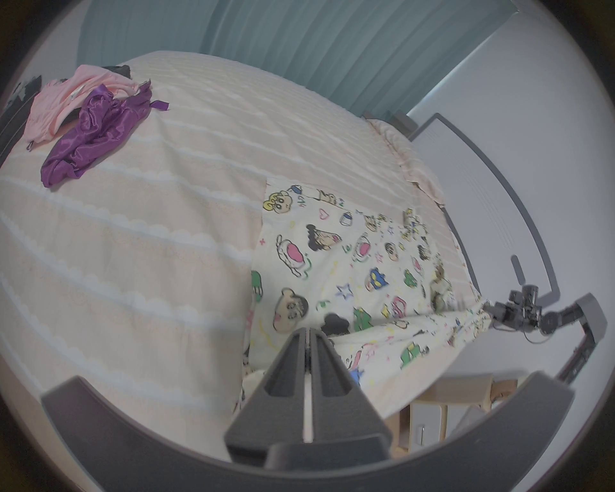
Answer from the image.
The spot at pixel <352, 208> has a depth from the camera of 33.2 cm.
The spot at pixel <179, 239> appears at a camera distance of 15.6 cm.
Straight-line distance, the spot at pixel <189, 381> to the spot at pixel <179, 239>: 14.4 cm.
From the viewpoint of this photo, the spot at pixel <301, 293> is 19.1 cm away.
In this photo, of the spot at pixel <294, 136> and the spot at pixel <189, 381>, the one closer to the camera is the spot at pixel <189, 381>.
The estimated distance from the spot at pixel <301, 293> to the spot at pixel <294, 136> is 38.5 cm.
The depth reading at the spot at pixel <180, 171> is 19.0 cm.
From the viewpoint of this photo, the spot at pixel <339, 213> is 30.7 cm away.
